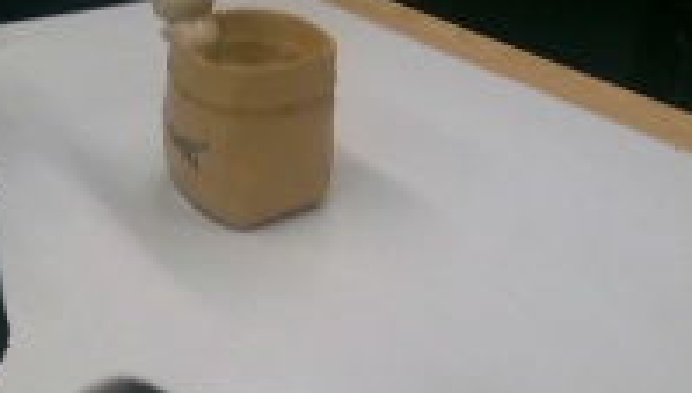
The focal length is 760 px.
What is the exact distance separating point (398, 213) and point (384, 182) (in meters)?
0.03

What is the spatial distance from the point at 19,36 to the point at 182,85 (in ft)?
0.90

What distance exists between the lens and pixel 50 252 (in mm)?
308

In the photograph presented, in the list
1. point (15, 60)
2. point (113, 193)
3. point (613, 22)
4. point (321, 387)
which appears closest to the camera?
point (321, 387)

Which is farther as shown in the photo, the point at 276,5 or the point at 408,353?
the point at 276,5

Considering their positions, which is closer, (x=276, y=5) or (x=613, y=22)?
(x=276, y=5)

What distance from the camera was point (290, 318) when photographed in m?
0.29

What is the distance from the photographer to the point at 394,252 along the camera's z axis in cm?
32.8

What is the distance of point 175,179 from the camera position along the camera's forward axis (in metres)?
0.35

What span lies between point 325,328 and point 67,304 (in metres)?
0.10

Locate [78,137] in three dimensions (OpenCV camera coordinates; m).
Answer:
(-0.144, -0.032, 0.397)

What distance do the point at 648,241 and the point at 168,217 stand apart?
21.6 cm

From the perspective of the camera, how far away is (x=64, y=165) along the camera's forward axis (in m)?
0.37

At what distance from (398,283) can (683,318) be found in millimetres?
110

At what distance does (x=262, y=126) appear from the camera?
31.1cm

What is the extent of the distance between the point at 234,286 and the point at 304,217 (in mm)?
59

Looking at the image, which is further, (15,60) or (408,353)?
(15,60)

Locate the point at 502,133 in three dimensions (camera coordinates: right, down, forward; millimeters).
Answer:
(88, -36, 435)

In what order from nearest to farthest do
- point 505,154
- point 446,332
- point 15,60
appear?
point 446,332, point 505,154, point 15,60

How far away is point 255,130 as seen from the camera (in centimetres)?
31.0

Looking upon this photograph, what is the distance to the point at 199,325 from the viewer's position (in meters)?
0.28

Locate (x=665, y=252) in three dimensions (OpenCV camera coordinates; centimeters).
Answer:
(14.0, 2.4, 34.4)

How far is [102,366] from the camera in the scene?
10.03 inches
